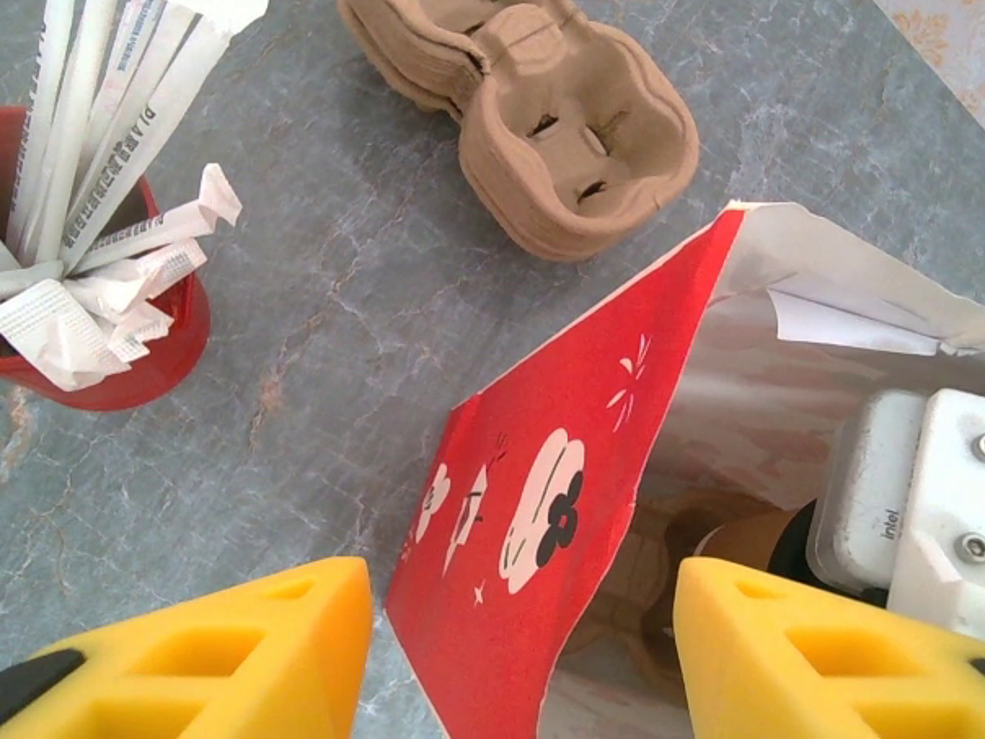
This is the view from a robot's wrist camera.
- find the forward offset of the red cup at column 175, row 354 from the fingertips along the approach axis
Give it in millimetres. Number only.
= 195
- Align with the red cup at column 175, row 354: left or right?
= left
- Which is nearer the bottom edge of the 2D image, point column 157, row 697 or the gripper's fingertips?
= point column 157, row 697
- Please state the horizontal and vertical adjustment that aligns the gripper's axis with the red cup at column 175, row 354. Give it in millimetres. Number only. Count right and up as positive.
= [-162, -60]
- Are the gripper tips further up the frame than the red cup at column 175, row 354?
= no
